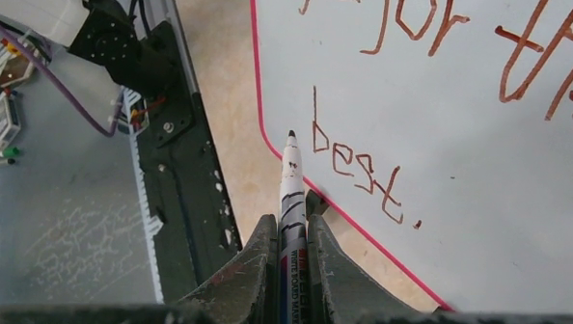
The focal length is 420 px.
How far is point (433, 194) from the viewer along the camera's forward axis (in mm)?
261

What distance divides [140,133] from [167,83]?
3.22 inches

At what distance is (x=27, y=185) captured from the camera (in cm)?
72.9

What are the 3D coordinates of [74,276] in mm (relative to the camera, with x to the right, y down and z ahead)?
(-292, 158, 587)

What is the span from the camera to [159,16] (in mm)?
655

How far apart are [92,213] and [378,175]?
0.464 meters

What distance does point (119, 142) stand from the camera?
2.023 feet

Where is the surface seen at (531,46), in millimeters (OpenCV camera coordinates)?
(104, -49, 172)

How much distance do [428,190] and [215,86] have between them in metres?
0.356

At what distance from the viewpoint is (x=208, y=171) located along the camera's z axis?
0.507 meters

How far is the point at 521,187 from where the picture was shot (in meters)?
0.205

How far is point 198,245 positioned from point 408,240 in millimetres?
264

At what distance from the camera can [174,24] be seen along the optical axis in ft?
2.071

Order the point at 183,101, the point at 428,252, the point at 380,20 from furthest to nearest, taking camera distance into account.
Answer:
the point at 183,101 → the point at 428,252 → the point at 380,20

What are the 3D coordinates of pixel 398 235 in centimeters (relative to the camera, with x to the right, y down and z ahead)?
(8.5, 5.6, 31.2)

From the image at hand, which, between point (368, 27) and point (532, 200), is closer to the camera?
point (532, 200)

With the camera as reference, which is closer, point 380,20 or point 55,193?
point 380,20

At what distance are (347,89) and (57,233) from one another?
0.546m

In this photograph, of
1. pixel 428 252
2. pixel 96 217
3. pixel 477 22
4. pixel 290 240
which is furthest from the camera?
pixel 96 217

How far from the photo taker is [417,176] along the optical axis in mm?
266

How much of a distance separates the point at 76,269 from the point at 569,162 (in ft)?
1.983

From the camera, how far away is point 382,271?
0.360m
